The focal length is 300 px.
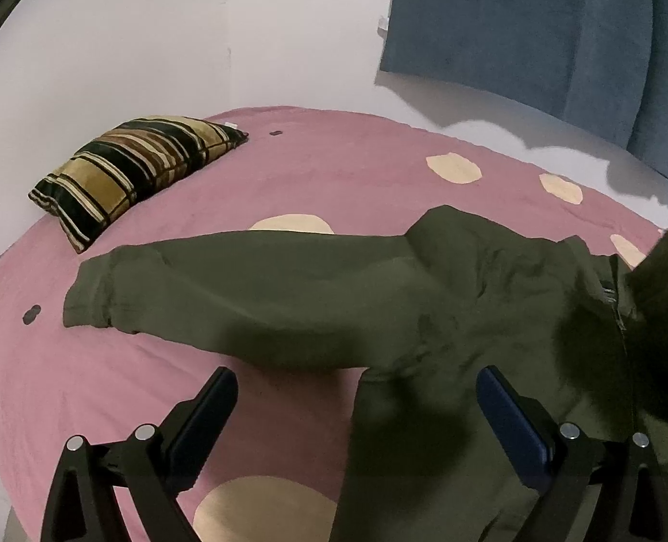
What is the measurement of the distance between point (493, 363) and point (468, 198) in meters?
0.279

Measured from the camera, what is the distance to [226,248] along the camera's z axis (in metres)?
0.275

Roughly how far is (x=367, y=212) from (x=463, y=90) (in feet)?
1.888

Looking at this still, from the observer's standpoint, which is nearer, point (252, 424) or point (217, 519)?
point (217, 519)

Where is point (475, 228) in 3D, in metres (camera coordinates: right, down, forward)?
(0.141, -0.044, 0.268)

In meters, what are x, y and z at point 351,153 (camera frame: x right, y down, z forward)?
(0.028, -0.201, 0.475)

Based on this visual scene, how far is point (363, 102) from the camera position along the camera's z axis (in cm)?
76.3

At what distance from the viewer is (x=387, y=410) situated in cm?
17.0

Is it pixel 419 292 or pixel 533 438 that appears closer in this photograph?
pixel 533 438

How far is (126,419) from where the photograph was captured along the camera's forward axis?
15.2 cm

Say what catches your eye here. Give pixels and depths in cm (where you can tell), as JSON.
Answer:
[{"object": "pink bedspread", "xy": [334, 167], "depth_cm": 43.7}, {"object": "olive green jacket", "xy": [306, 297], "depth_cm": 23.7}, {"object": "white wall", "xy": [114, 37]}, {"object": "blue padded headboard", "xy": [545, 37]}]

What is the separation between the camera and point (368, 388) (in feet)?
0.603

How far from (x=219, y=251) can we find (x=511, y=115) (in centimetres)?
77.4

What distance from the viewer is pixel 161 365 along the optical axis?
191mm

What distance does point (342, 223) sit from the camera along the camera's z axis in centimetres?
33.3

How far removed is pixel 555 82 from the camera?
1.379 feet

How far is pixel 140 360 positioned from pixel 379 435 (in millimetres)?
191
